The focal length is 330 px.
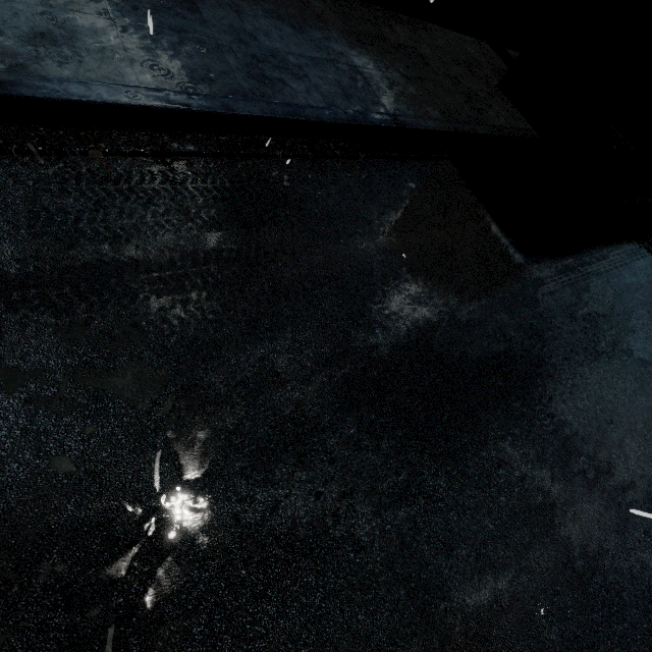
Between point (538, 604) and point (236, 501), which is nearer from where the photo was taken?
point (236, 501)

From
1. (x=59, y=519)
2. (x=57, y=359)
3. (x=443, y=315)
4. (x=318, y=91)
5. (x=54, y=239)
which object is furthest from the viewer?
(x=318, y=91)

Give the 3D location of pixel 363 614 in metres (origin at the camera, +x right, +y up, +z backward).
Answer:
(0.27, -2.08, -2.35)

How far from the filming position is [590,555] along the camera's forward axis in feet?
10.8

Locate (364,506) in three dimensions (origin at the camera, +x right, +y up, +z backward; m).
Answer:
(0.32, -1.49, -2.69)

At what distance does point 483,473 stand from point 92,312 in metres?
3.85

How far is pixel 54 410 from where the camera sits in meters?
2.23

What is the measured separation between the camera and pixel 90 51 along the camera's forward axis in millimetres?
3533

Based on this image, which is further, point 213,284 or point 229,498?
point 213,284

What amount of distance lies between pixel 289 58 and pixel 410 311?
4.43 meters

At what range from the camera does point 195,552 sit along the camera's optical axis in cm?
216

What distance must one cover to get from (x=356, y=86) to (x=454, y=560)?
6.63m

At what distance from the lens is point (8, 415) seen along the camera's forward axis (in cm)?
213

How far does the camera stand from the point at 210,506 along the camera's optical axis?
2.31 m

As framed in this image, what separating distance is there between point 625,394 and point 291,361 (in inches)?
199

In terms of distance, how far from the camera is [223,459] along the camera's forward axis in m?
2.47

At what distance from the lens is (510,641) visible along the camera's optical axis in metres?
2.64

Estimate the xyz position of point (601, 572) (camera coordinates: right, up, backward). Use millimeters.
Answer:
(2751, -2456, -3254)

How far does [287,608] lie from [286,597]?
0.06m

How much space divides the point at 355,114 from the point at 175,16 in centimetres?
273

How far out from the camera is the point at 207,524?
2256 millimetres

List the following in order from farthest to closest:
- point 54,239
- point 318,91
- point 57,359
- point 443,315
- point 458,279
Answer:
point 318,91 → point 458,279 → point 443,315 → point 54,239 → point 57,359

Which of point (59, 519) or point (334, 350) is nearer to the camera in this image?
point (59, 519)
